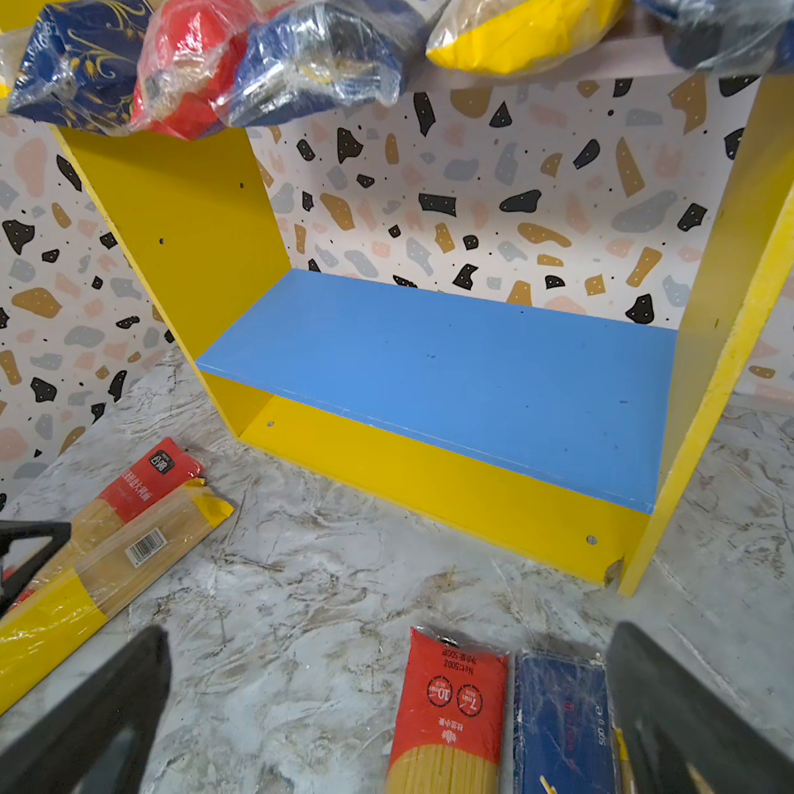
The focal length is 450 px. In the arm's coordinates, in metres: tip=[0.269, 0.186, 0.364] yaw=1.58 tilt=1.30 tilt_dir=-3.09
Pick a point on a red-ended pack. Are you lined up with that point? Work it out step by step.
Red-ended pack: pixel (446, 751)
Going straight down, the gripper lands: below the picture
Gap right in the picture ≈ -0.009 m
Gap up in the picture ≈ 0.042 m
Picture right, in the arm's axes = (cos(yaw), sin(yaw)) = (cos(1.58), sin(1.58)) = (-0.009, 1.000)
Picture up, in the arm's axes = (-sin(yaw), cos(yaw)) = (-1.000, -0.009)
Move = gap right · picture right + gap up · picture up = -0.009 · (-0.009, 1.000) + 0.042 · (-1.000, -0.009) = (-0.042, -0.009) m
Goal = tip + move = (0.269, 0.186) + (-0.042, -0.009) = (0.227, 0.177) m
Distance to move = √((-0.042)² + (-0.009)²) = 0.043 m
Lined up (within 0.02 m)? 0.043 ≥ 0.02, so no
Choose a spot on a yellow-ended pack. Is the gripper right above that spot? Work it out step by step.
Yellow-ended pack: pixel (489, 37)
Going straight down, the gripper lands: below the picture
Gap right in the picture ≈ 0.051 m
Gap up in the picture ≈ 0.158 m
Picture right, in the arm's axes = (cos(yaw), sin(yaw)) = (cos(1.58), sin(1.58)) = (-0.009, 1.000)
Picture up, in the arm's axes = (-sin(yaw), cos(yaw)) = (-1.000, -0.009)
Move = gap right · picture right + gap up · picture up = 0.051 · (-0.009, 1.000) + 0.158 · (-1.000, -0.009) = (-0.158, 0.050) m
Goal = tip + move = (0.269, 0.186) + (-0.158, 0.050) = (0.111, 0.236) m
Distance to move = √((-0.158)² + 0.050²) = 0.166 m
Lined up (within 0.02 m)? 0.166 ≥ 0.02, so no
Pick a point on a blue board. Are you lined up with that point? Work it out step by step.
Blue board: pixel (534, 390)
Going straight down, the gripper lands: below the picture
Gap right in the picture ≈ 0.108 m
Gap up in the picture ≈ 0.272 m
Picture right, in the arm's axes = (cos(yaw), sin(yaw)) = (cos(1.58), sin(1.58)) = (-0.009, 1.000)
Picture up, in the arm's axes = (-sin(yaw), cos(yaw)) = (-1.000, -0.009)
Move = gap right · picture right + gap up · picture up = 0.108 · (-0.009, 1.000) + 0.272 · (-1.000, -0.009) = (-0.273, 0.106) m
Goal = tip + move = (0.269, 0.186) + (-0.273, 0.106) = (-0.004, 0.292) m
Distance to move = √((-0.273)² + 0.106²) = 0.293 m
Lined up (within 0.02 m)? 0.293 ≥ 0.02, so no
